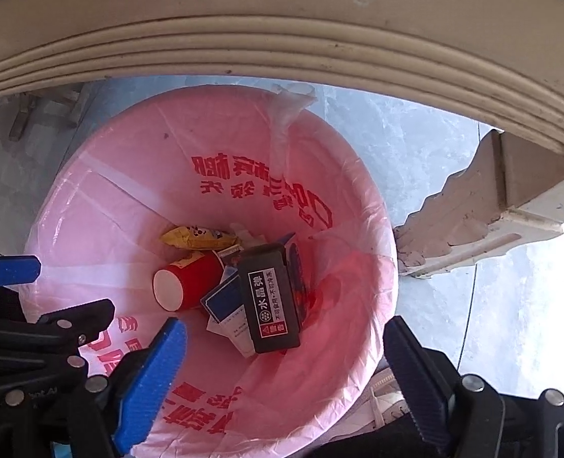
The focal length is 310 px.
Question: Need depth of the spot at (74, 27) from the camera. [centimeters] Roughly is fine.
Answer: approximately 8 cm

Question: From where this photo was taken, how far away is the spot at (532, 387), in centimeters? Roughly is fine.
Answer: approximately 36 cm

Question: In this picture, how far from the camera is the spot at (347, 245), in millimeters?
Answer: approximately 206 mm

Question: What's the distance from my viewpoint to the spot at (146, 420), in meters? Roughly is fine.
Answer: approximately 0.07 m

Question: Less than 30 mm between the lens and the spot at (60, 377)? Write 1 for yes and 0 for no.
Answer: 0

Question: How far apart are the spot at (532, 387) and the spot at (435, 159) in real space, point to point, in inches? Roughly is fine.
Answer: approximately 17 in

